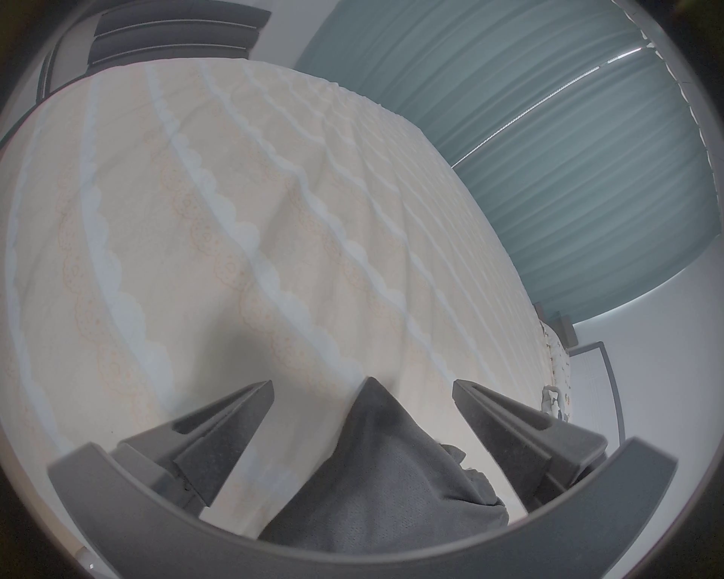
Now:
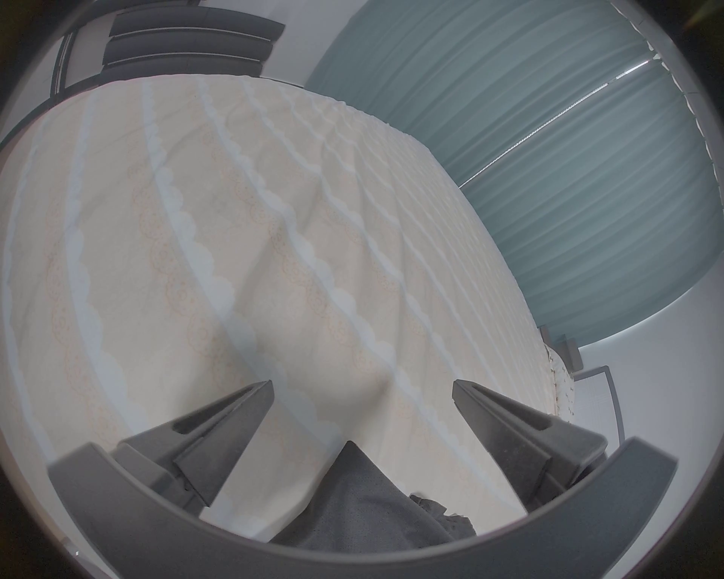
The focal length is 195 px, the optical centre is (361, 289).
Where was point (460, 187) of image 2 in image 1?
[453, 166]
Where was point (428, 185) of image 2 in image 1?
[422, 161]
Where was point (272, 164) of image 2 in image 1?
[279, 134]
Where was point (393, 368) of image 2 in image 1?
[404, 314]
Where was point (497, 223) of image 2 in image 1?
[490, 202]
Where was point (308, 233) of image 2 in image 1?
[319, 192]
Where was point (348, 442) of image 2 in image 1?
[370, 378]
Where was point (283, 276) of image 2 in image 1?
[300, 226]
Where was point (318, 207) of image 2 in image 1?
[325, 171]
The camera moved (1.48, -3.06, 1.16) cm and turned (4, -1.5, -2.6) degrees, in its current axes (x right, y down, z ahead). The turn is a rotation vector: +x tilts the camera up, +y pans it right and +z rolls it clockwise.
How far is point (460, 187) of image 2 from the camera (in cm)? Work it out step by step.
In image 1: (453, 166)
Lens distortion: too large to triangulate
Estimated depth ≈ 116.1 cm
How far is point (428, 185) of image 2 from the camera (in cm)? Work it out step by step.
In image 1: (422, 161)
Lens distortion: too large to triangulate
Estimated depth ≈ 50.2 cm
